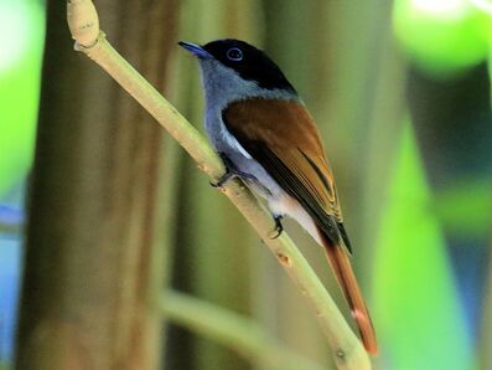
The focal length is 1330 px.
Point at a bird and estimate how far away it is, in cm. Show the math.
Pixel: (278, 153)
Edge pixels: (213, 41), (377, 349)
Apparent span = √((377 − 213)² + (349 − 41)²) = 349 px
Physical span ≈ 14.6 cm
Depth = focal length × physical span ÷ apparent span = 1330 × 14.6 ÷ 349 = 55.6 cm
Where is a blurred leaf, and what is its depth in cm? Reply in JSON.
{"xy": [418, 289], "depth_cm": 64.6}
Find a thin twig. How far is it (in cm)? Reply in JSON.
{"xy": [252, 343], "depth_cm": 60.1}
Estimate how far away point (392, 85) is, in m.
0.63
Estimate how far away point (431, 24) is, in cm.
63.8
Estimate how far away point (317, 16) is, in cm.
59.9
